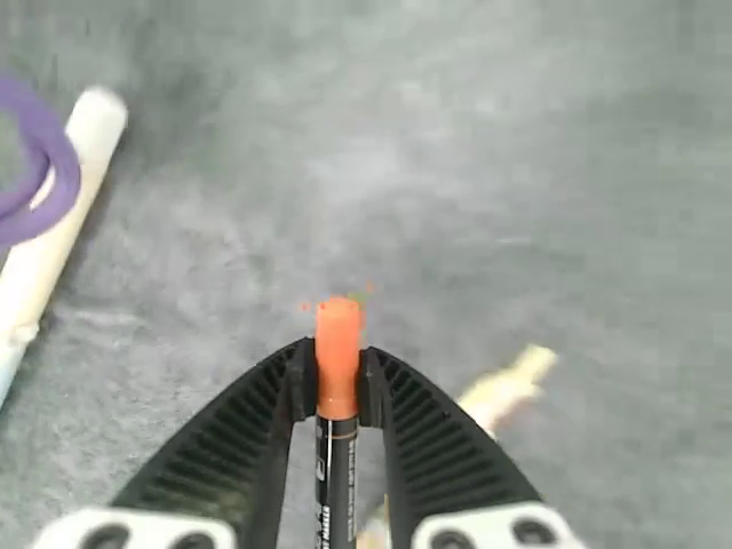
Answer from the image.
Tell me the distance between the camera and the orange-tipped marker at 337,331.
0.122 meters
Work out how far the blurry pale stick at 509,386 is from the camera's viewpoint.
0.161 meters
I need to know: is point 68,317 nearer the camera than point 178,477 is?
No
Would point 482,321 be more than 0.2 meters from the camera in this shot?
No
Would you say point 629,316 is behind point 231,388, depth-wise, from the camera's view?
Yes
The orange-tipped marker at 337,331 to the blurry pale stick at 509,386, how far?
0.067 meters
